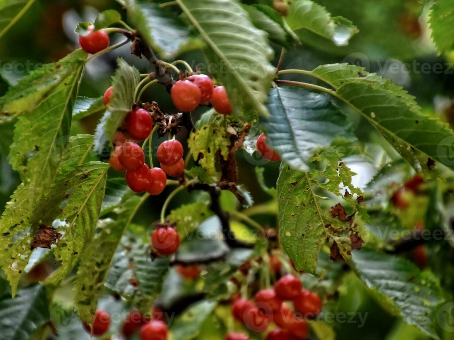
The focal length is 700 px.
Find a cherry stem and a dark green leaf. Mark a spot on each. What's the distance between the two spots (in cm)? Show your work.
Cherry stem: at (107, 49), depth ≈ 45.6 cm
Dark green leaf: at (302, 124), depth ≈ 41.6 cm
Gap in the image plane ≈ 13.1 cm
Depth gap = 45.6 - 41.6 = 4.0 cm
Straight-line distance = √(gap in the image plane² + depth gap²) = √(13.1² + 4.0²) = 13.7 cm
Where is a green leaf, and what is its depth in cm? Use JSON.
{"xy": [45, 124], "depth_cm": 44.2}
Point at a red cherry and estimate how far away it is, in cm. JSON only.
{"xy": [185, 95], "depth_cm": 43.6}
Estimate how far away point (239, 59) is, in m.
0.383
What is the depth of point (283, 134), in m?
0.407
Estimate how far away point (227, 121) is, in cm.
49.3
